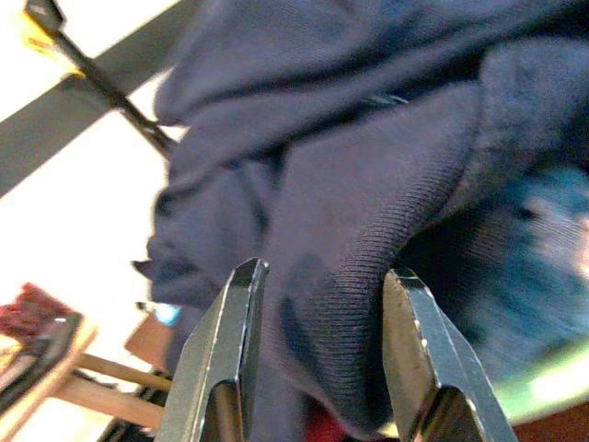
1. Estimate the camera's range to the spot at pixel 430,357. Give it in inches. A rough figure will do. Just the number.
3
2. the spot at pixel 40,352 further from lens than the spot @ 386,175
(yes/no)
yes
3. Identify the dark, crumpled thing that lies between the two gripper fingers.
It is a piece of dark navy fabric, probably clothing.
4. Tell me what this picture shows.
A close view from a gripper shows its two dark fingers around a fold of bunched navy cloth, with blurry colourful items and wooden pieces nearby.
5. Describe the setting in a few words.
A cluttered indoor space with a pale background
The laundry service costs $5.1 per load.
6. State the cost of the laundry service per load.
$5.1 per load
